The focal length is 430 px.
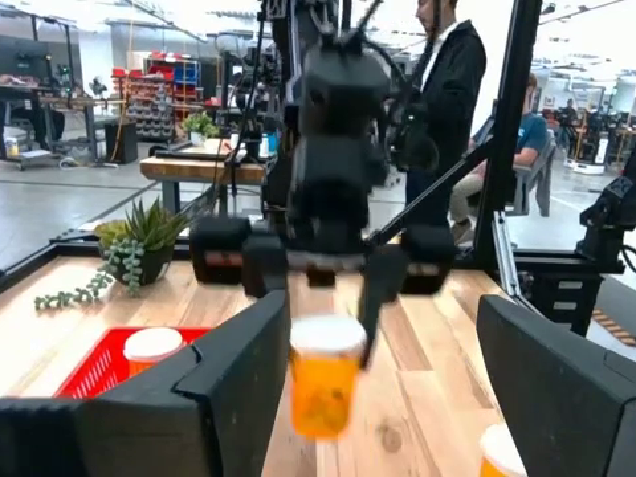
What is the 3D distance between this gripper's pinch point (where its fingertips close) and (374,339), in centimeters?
17.2

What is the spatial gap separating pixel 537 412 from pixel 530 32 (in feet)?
2.524

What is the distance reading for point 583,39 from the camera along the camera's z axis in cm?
422.0

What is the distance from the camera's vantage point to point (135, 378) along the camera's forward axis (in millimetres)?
66

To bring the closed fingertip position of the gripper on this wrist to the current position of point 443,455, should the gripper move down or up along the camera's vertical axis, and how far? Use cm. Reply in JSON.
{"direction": "down", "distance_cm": 16.1}

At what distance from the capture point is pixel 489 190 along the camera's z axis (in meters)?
0.763

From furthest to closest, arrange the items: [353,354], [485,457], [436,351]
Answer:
[436,351]
[485,457]
[353,354]

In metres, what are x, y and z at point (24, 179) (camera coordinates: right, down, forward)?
(-3.021, -0.608, 4.656)

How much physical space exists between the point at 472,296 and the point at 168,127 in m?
4.356

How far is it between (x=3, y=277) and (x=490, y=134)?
0.779 m

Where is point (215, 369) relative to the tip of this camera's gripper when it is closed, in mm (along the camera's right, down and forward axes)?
(-35, 0, -39)

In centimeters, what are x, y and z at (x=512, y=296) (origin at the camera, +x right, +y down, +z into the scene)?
(31.5, 9.3, 67.0)

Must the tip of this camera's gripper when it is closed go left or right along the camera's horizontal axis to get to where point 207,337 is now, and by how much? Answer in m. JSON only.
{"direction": "left", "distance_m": 0.039}

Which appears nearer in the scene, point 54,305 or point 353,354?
point 353,354

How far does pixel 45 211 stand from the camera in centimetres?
365.8

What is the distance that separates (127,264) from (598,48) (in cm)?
520.8

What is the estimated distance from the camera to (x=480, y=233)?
0.775 m

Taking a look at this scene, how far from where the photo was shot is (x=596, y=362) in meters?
0.067

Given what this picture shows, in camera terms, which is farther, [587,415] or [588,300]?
[588,300]

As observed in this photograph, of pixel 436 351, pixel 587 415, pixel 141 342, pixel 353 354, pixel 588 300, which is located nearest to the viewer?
pixel 587 415

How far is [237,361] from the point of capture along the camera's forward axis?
0.075 meters

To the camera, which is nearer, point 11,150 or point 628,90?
point 628,90

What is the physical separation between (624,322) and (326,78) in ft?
10.230

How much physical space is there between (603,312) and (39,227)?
13.310ft

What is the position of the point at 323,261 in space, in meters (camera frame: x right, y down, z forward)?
(0.005, 0.017, 0.312)

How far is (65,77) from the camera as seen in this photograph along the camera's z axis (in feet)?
15.506

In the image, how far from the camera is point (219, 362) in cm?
7.1
